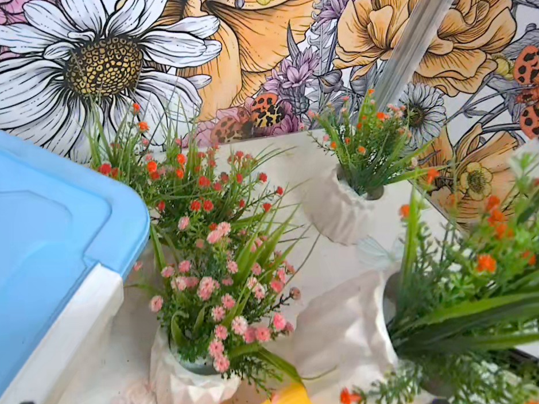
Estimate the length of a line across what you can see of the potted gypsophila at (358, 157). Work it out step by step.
Actual size ≈ 19.8 cm
Edge pixels: (307, 213), (403, 109)
Apparent size = sqrt((403 - 307)^2 + (213 - 109)^2) = 142 px
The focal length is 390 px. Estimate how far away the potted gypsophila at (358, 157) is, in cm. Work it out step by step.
Depth = focal length * actual size / apparent size = 390 * 19.8 / 142 = 54.4 cm
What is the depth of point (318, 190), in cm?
64.8
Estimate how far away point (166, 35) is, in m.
0.53
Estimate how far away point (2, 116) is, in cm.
49.2
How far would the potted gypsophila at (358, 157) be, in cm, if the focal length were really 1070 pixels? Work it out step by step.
Depth = focal length * actual size / apparent size = 1070 * 19.8 / 142 = 149.2 cm
